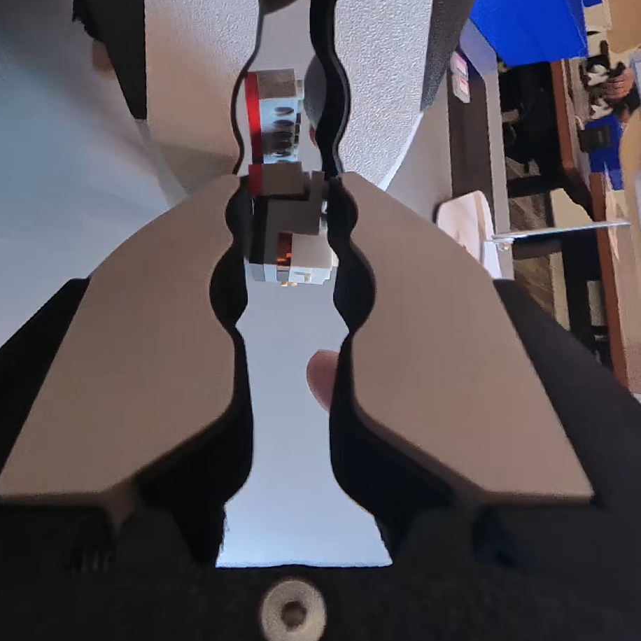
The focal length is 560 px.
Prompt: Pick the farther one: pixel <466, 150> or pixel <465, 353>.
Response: That's pixel <466, 150>.

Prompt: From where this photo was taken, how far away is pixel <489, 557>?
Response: About 7.0 centimeters from the camera.

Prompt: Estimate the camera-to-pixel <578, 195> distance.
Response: About 187.2 centimeters from the camera.

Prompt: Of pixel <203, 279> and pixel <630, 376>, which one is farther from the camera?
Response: Pixel <630, 376> is further.

